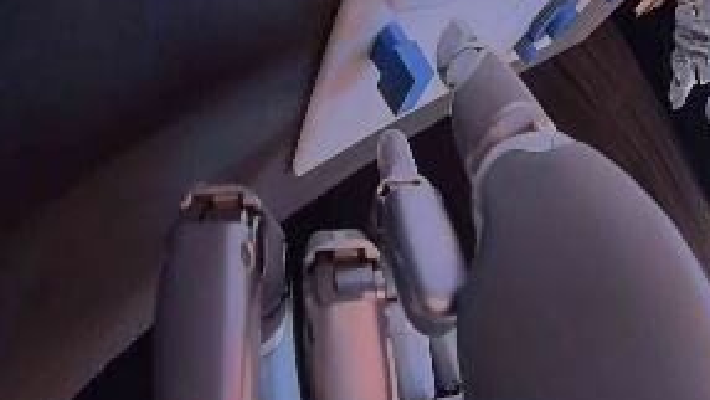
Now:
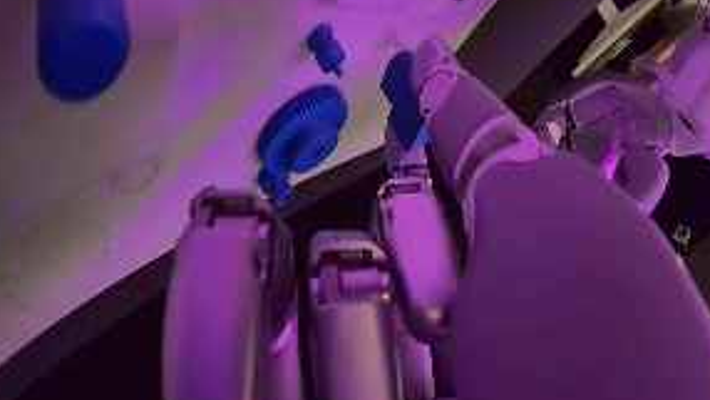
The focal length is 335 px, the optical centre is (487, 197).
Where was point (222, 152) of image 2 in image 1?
[521, 19]
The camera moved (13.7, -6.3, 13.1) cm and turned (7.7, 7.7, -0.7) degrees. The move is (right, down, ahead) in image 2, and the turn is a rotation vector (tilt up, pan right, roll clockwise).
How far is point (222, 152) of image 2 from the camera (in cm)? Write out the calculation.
Match in image 1: (521, 19)
Lens distortion: too large to triangulate
Estimated depth ≈ 14.7 cm
